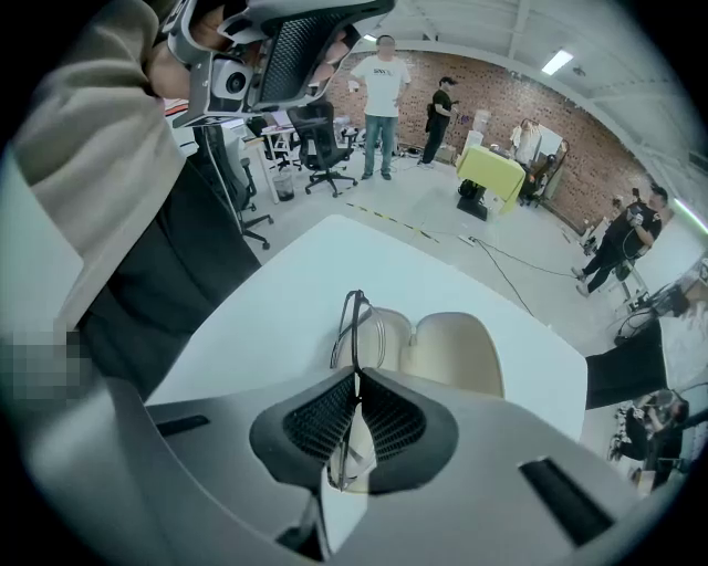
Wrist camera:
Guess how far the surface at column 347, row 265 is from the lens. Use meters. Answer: approx. 0.247 m
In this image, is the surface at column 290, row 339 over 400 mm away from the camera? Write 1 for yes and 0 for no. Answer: 0
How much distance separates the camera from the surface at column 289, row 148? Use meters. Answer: approx. 1.559 m
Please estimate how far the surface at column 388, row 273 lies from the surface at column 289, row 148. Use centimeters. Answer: approx. 227.4 cm
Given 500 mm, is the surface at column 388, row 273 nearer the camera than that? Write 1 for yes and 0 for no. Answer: 1
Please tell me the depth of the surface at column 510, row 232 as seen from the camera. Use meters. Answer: approx. 1.620 m
